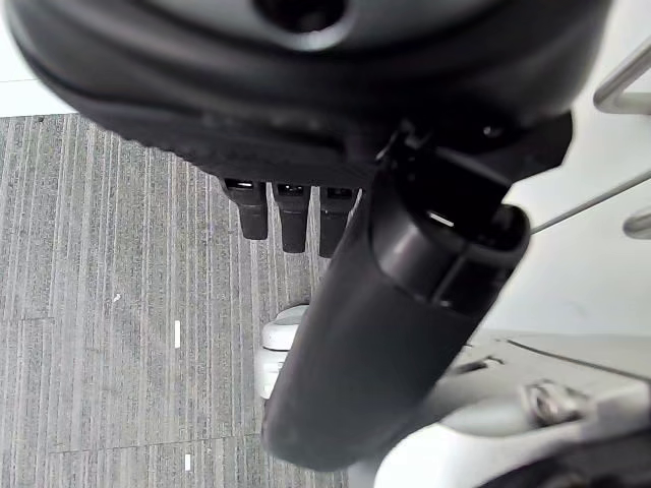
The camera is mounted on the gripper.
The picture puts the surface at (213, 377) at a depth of 0.575m.
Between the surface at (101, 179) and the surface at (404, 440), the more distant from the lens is the surface at (101, 179).
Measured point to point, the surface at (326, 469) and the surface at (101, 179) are 0.761m apart.
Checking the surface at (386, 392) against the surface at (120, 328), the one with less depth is the surface at (386, 392).
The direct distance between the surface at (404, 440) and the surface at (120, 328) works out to 0.675m.
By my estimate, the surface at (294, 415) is 0.078m from the camera.
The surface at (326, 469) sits 0.090m from the camera.
